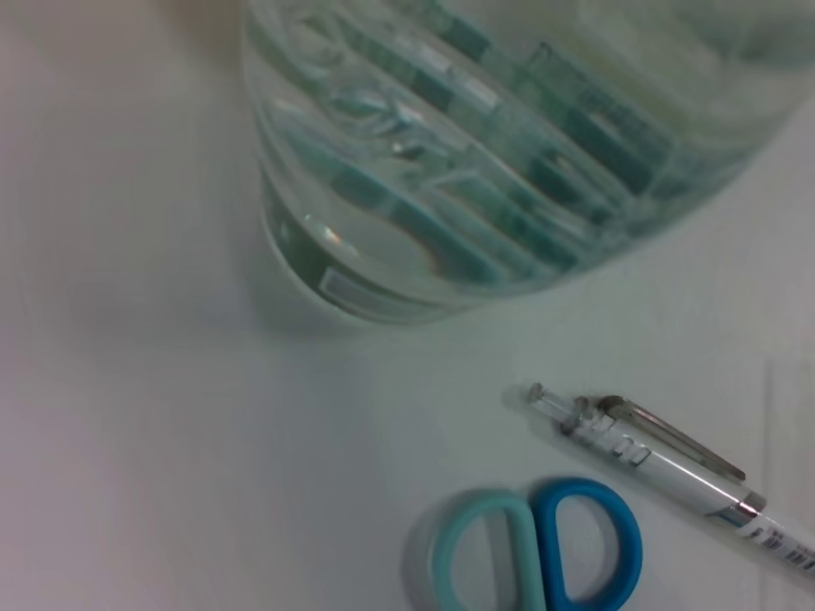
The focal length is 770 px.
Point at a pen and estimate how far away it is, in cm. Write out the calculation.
Location: (609, 425)
Edge pixels: (666, 494), (696, 442)
Span in the image = √((696 - 666)² + (494 - 442)²) = 60 px
Physical span ≈ 1.5 cm
Distance from the camera = focal length · physical span / span in the image = 770 · 1.5 / 60 = 19.2 cm
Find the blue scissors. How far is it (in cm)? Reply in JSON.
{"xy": [532, 521], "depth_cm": 19.2}
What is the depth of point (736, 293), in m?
0.21
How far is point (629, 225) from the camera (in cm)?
20.3
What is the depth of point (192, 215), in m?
0.19
